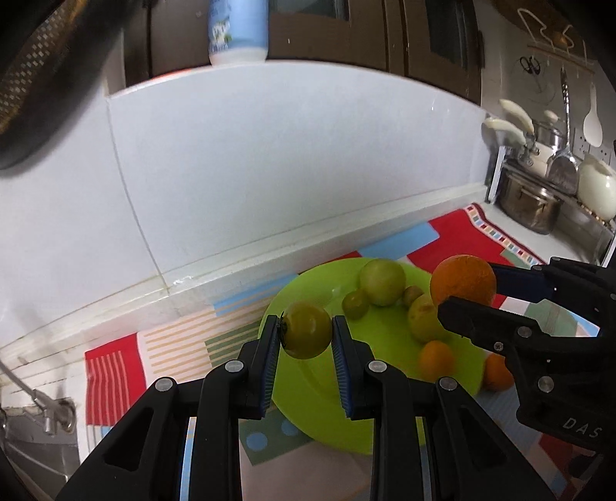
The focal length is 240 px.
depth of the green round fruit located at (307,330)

103 mm

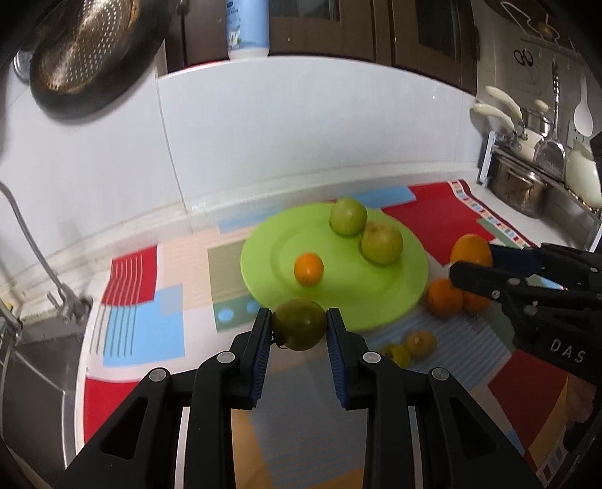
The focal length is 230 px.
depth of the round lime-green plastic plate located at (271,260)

267 mm

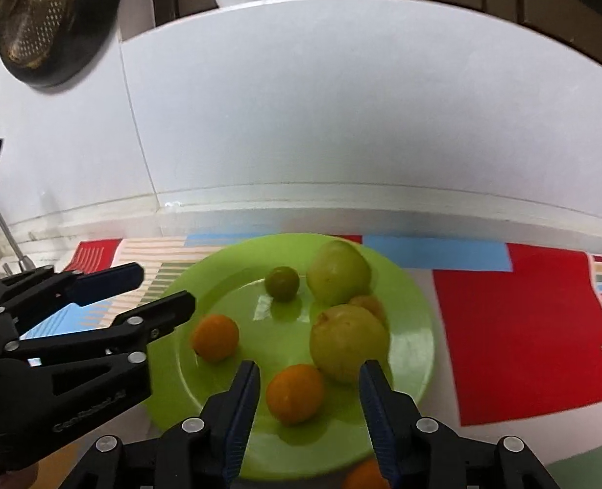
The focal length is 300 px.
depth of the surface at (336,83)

235 mm

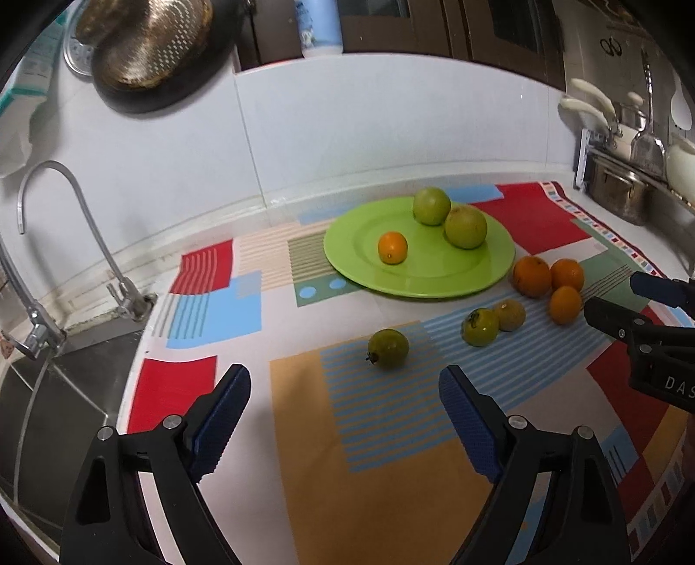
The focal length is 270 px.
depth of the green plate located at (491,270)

229 mm

